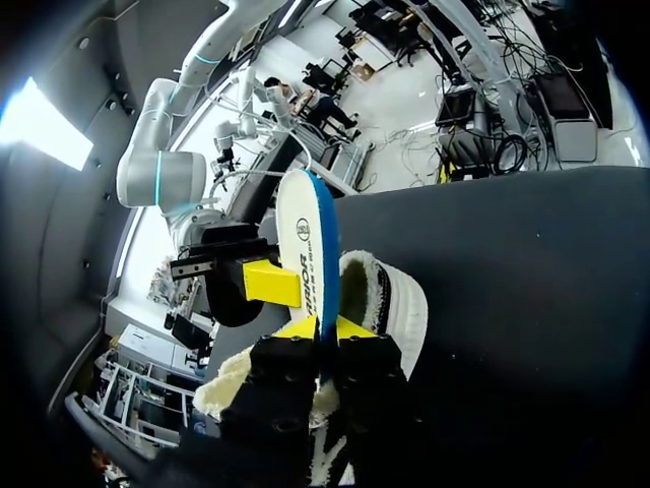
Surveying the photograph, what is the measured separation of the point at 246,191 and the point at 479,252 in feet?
3.967

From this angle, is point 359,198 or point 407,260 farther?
point 359,198

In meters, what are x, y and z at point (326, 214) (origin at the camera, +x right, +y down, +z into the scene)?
(0.000, -0.012, 0.103)

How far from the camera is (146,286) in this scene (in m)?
3.285

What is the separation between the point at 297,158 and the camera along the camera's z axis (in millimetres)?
1375

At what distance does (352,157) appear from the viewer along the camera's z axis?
174.9 cm

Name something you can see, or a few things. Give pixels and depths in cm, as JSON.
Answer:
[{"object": "insole", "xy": [302, 238], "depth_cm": 12.2}]

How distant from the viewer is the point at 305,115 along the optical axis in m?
2.259

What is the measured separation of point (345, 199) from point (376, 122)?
7.382 feet

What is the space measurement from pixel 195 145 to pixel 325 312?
4.658 m

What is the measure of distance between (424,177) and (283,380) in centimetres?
140.4

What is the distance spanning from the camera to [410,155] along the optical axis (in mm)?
1428

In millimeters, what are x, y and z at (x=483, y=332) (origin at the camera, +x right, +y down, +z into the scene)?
(92, 55, 92)

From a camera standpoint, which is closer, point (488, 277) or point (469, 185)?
point (488, 277)

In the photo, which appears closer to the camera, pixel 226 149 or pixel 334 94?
pixel 226 149

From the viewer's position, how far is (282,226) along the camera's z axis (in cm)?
14.5

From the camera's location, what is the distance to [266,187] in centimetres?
119.2

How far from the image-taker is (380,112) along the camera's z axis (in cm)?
212.7
